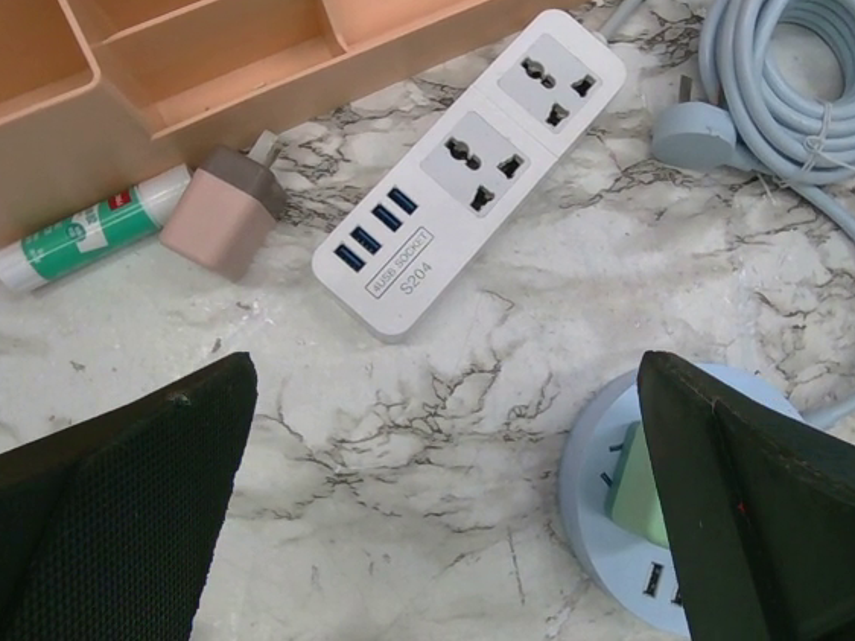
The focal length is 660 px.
[request] Laying a cloth over one half of the frame, right or left, which half leaves the green plug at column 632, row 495 covered?
(A) left (B) right
[reply] B
[request] Which of left or right would make the claim 'the green plug isn't on the gripper's ___' the truth, judging by the camera view?
(A) left (B) right
[reply] A
